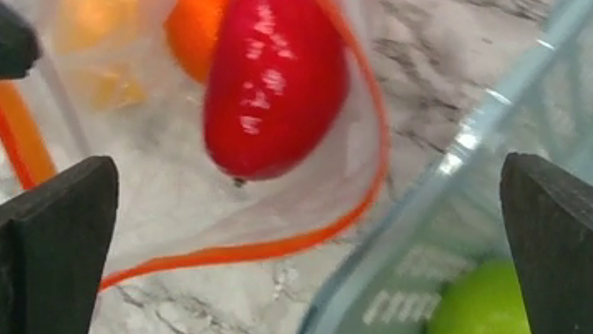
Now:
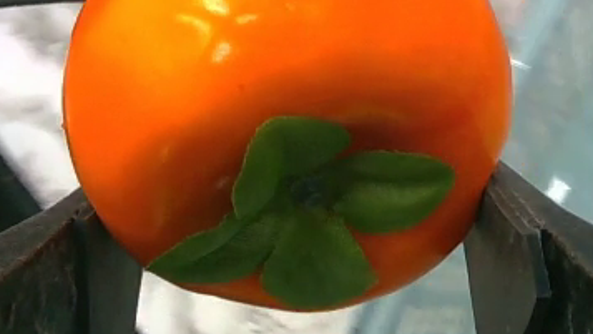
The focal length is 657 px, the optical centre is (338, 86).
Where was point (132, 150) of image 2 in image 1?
moved
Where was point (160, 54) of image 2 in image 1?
moved
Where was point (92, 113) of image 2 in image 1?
moved
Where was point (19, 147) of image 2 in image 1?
out of view
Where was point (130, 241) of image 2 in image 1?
on the gripper
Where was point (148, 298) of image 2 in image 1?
out of view
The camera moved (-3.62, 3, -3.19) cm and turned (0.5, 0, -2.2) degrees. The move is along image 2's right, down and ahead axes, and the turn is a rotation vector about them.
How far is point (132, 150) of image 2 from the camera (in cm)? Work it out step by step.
In image 1: it moved, so can't triangulate
Depth by eye ≈ 9.3 cm
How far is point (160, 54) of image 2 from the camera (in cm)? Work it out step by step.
In image 1: it moved, so can't triangulate
Depth by eye ≈ 9.0 cm
